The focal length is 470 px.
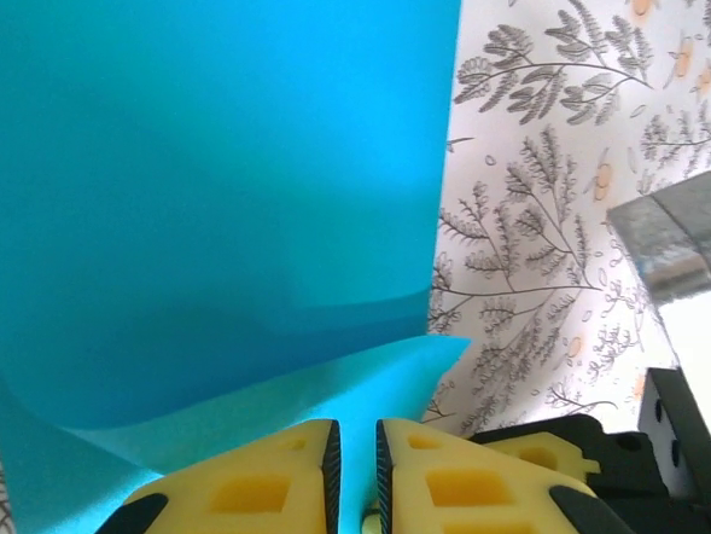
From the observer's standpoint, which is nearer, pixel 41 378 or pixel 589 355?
pixel 41 378

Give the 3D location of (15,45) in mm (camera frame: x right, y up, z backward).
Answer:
(-47, 31, -64)

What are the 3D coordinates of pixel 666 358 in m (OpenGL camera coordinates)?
(0.180, -0.053, -0.272)

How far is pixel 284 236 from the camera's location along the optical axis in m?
0.097

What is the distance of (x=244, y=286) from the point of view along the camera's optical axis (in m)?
0.094

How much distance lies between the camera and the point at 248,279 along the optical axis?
0.094m

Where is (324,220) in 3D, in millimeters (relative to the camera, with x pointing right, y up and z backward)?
(-7, 10, -102)

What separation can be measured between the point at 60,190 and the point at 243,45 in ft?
0.129

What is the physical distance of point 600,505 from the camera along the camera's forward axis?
6.0 centimetres

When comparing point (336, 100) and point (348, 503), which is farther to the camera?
point (348, 503)

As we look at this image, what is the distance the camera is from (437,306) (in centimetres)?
13.4

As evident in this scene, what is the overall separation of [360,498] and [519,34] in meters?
0.134

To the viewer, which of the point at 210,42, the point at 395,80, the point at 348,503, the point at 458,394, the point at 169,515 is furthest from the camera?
the point at 458,394

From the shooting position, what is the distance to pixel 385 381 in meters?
0.125

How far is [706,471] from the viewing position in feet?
0.342

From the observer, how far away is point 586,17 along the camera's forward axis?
0.472 ft

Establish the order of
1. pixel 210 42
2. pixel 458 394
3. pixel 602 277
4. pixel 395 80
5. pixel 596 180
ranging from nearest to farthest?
pixel 210 42, pixel 395 80, pixel 458 394, pixel 596 180, pixel 602 277

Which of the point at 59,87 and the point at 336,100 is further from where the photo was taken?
the point at 336,100

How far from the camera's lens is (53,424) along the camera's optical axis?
7.8cm

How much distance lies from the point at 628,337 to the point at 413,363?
152mm

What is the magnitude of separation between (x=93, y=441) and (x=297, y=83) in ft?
0.250

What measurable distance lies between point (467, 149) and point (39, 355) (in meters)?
0.106
